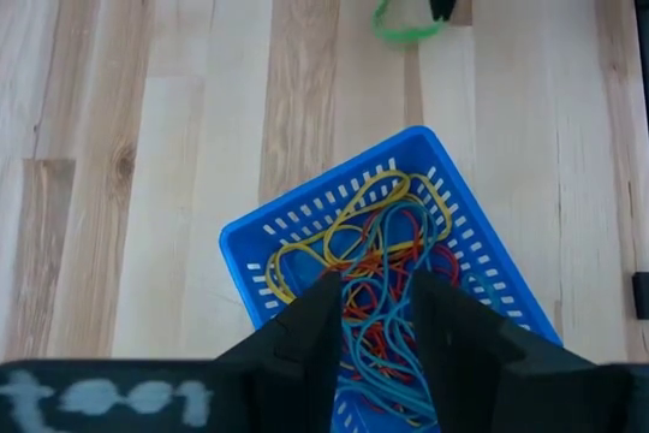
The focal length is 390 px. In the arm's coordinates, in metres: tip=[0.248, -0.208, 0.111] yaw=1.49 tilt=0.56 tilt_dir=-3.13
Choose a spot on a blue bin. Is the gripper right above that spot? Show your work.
Blue bin: pixel (272, 236)
Going straight down, the gripper lands at: (375, 296)
Error right in the picture ≈ -0.055 m
Error up in the picture ≈ 0.031 m
Picture right, in the arm's axes = (cos(yaw), sin(yaw)) = (cos(1.49), sin(1.49)) = (0.081, 0.997)
Picture up, in the arm's axes = (-sin(yaw), cos(yaw)) = (-0.997, 0.081)
Move = error right · picture right + error up · picture up = -0.055 · (0.081, 0.997) + 0.031 · (-0.997, 0.081) = (-0.035, -0.052) m
Goal = tip + move = (0.248, -0.208) + (-0.035, -0.052) = (0.213, -0.260) m
Distance to move = √((-0.035)² + (-0.052)²) = 0.063 m
Lined up (within 0.02 m)? 0.063 ≥ 0.02, so no
